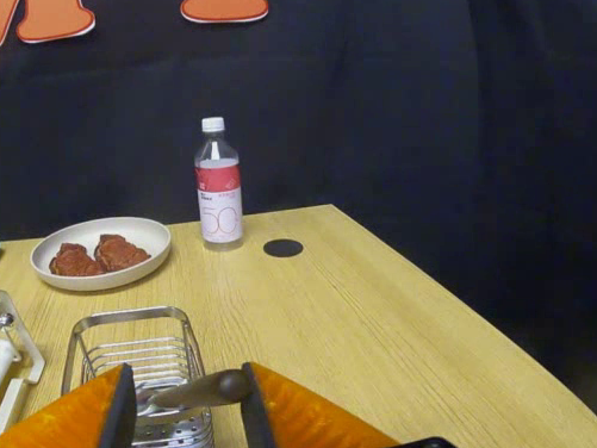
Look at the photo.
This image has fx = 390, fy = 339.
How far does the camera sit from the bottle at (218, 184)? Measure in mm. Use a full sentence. The depth of the bottle at (218, 184) is 469 mm.
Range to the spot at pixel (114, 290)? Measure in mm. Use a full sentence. In camera coordinates, the spot at pixel (114, 290) has a depth of 390 mm.
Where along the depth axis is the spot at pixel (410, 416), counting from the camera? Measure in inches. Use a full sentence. In this image, the depth of the spot at pixel (410, 416) is roughly 9.6 in.
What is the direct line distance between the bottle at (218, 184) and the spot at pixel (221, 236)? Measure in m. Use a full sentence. The distance separating the bottle at (218, 184) and the spot at pixel (221, 236) is roughly 0.077 m.
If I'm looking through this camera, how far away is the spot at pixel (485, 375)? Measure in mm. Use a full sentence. Relative to the camera, the spot at pixel (485, 375) sits at a depth of 276 mm.
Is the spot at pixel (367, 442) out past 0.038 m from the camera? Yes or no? Yes.
